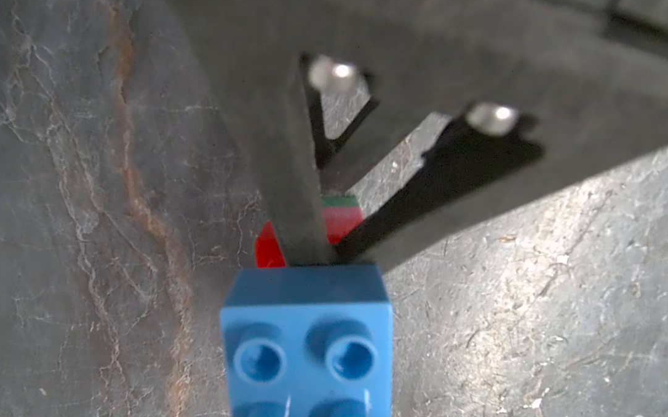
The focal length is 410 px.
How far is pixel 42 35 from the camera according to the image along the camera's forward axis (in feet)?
0.512

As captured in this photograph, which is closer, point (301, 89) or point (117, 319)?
point (301, 89)

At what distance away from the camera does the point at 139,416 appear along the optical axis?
0.604 feet

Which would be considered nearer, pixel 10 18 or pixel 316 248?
pixel 316 248

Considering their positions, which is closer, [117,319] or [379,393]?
[379,393]

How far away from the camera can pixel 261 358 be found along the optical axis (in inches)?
2.97

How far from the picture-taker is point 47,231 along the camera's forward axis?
0.552 ft

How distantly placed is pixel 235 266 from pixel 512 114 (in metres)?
0.138

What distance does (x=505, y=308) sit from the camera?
6.99 inches

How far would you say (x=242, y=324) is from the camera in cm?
7.3

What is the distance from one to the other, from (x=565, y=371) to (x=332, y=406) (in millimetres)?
152

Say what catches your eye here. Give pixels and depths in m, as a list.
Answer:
- long blue brick [307,389]: 0.075 m

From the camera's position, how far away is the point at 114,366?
0.589 ft

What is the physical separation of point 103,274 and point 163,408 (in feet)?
0.216

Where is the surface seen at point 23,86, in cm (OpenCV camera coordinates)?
(-12.0, -4.4, 15.9)

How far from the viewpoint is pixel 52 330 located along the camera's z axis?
176 millimetres

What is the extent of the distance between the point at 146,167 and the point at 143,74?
0.107 feet

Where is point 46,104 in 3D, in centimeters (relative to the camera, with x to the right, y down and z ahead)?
(-11.2, -3.7, 16.0)
